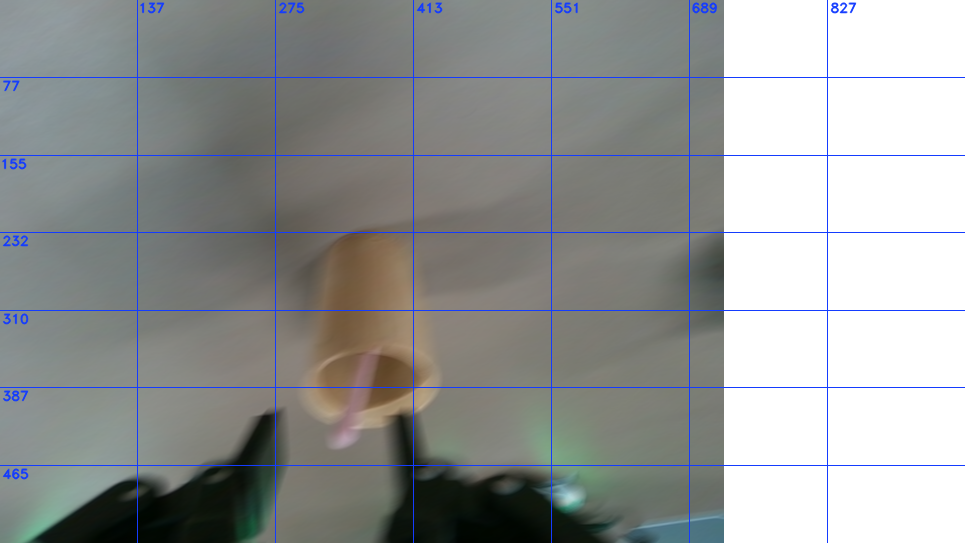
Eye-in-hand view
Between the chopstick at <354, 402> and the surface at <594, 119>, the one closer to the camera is the chopstick at <354, 402>.
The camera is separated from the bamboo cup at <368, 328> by 27 centimeters.
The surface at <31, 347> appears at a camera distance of 44 centimeters.
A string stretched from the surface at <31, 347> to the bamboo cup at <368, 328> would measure 38 centimeters.
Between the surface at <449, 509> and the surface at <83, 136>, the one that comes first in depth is the surface at <449, 509>.
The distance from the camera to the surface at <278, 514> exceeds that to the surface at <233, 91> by 38 centimeters.
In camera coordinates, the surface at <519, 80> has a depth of 28 centimeters.
